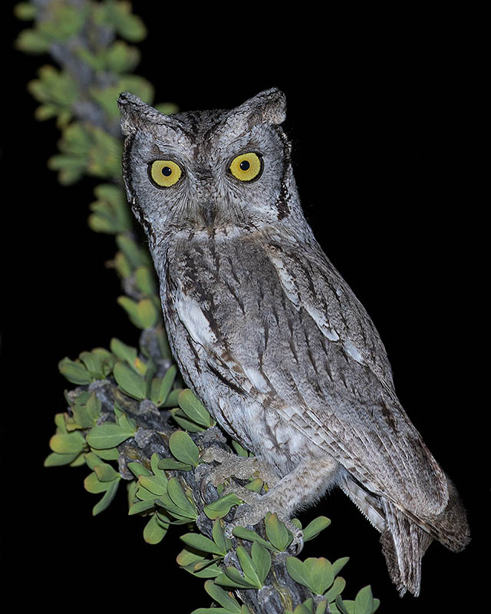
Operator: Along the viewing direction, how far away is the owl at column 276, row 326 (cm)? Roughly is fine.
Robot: 36 cm
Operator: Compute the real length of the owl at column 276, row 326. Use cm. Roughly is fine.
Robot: 22 cm
